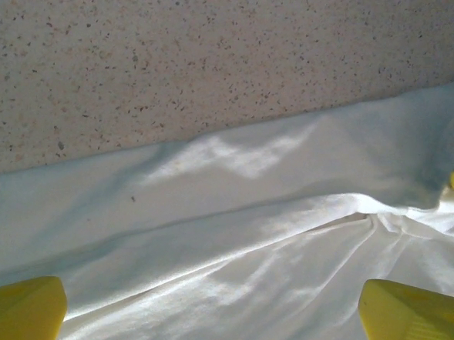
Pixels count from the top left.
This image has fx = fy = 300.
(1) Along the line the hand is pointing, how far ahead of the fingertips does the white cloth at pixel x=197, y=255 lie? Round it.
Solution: about 4 in
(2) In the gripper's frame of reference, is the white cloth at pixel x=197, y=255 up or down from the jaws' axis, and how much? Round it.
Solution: down by 3 in
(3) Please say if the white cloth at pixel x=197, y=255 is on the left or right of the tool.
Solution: left
